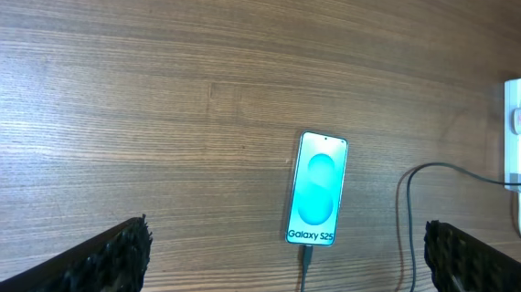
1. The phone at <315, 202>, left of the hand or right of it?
Confirmed: right.
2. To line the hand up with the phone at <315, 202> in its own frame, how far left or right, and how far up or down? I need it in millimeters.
It's 30 millimetres right and 185 millimetres down.
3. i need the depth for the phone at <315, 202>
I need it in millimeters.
It's roughly 392 millimetres from the lens.
